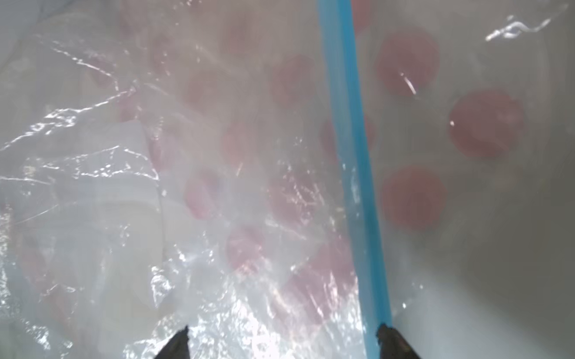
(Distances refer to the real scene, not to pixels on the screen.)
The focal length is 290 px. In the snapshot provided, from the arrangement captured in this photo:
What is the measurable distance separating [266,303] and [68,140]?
0.18 meters

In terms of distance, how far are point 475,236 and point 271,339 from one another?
0.368ft

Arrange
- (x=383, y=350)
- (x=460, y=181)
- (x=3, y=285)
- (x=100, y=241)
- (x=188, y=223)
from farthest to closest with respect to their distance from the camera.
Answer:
1. (x=3, y=285)
2. (x=100, y=241)
3. (x=188, y=223)
4. (x=460, y=181)
5. (x=383, y=350)

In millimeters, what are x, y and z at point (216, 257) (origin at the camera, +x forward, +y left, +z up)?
(170, 42, -43)

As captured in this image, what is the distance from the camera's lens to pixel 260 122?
0.524ft

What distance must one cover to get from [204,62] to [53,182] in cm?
15.1

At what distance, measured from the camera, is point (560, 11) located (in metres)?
0.12

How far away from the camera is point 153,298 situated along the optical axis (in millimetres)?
186

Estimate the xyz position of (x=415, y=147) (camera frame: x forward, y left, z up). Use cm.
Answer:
(13.6, -5.9, 1.4)

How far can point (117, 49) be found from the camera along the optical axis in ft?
0.65

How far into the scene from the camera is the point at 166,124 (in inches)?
7.15

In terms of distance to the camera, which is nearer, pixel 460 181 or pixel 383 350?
pixel 383 350

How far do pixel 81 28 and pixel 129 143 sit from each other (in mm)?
94

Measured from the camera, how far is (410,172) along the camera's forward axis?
13.7 centimetres

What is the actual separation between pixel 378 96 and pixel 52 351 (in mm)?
292

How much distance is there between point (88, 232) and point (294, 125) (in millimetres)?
167

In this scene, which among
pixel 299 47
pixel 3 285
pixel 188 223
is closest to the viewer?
pixel 299 47

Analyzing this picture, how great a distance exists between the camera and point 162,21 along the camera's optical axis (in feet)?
0.60

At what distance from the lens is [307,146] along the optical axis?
0.15 meters

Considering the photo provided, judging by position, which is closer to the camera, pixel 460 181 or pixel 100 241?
pixel 460 181

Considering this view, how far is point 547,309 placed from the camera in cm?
11.9

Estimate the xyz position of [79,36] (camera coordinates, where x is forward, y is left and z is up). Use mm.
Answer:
(211, 153, 98)

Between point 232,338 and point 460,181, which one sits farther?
point 232,338
